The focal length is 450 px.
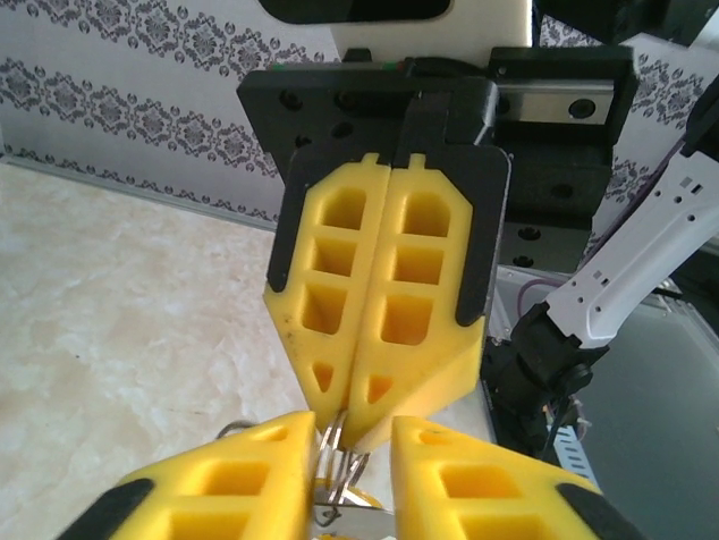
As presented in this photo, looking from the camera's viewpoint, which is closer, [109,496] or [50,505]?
[109,496]

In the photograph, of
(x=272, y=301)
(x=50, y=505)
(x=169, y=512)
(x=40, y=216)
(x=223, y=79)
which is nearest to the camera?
(x=169, y=512)

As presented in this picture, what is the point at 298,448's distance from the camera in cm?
7.5

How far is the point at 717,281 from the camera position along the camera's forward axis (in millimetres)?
3257

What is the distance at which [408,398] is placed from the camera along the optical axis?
0.301ft

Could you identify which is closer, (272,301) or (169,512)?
(169,512)

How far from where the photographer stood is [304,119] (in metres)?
0.126

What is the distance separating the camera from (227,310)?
0.525m

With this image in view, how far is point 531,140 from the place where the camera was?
0.410 feet

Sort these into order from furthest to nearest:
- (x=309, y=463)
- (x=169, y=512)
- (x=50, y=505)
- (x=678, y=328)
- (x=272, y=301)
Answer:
(x=678, y=328) → (x=50, y=505) → (x=272, y=301) → (x=309, y=463) → (x=169, y=512)

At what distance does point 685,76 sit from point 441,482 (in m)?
0.776

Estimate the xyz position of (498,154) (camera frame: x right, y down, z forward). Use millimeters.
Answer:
(30, -25, 97)

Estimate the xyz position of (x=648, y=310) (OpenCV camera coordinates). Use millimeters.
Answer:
(557, 78, 861)

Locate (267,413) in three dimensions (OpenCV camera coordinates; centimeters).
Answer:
(-9.2, 14.4, 44.3)

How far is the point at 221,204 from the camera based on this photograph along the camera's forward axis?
73.8 cm

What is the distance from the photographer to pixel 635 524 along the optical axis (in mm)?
486

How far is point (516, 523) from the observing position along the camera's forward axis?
2.34 inches

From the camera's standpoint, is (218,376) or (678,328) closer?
(218,376)

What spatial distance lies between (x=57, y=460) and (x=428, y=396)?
0.385 meters

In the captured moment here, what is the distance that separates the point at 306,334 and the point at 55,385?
405mm

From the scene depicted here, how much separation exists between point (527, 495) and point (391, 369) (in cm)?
3.7

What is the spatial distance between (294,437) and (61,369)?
0.427m

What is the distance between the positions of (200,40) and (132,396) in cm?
45.5
